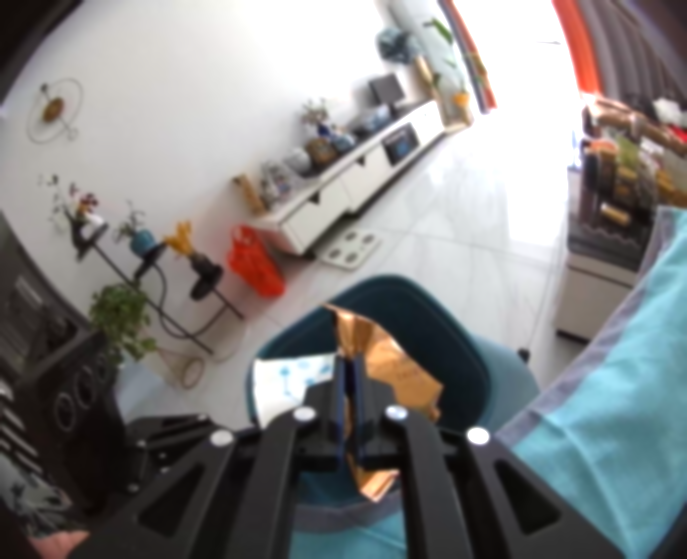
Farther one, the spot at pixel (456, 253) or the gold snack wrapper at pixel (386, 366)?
spot at pixel (456, 253)
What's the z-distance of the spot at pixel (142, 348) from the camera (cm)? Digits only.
102.8
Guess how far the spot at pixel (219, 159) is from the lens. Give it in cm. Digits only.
127.6
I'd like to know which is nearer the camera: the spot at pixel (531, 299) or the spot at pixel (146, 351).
spot at pixel (531, 299)
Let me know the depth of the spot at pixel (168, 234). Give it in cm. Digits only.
121.1
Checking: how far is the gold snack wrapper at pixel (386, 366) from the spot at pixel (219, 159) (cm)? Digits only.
162.0
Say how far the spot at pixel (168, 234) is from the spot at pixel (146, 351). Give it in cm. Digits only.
64.7
